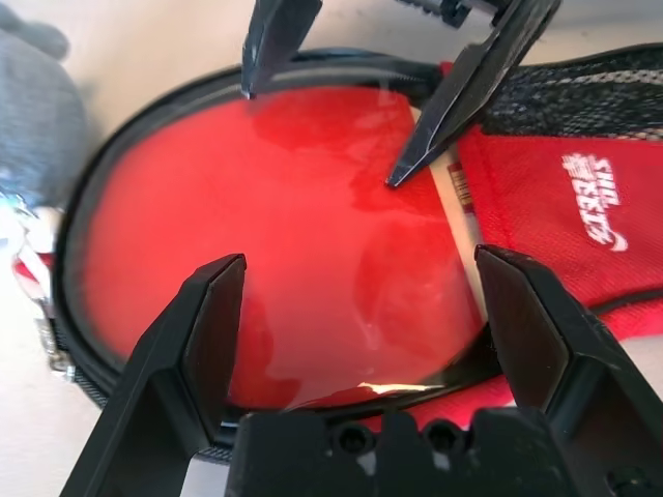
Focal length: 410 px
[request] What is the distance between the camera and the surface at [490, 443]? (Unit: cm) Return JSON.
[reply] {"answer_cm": 5.6}
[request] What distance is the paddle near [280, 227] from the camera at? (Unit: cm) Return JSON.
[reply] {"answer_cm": 14.2}
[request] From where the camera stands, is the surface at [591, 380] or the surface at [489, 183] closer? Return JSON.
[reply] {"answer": "surface at [591, 380]"}
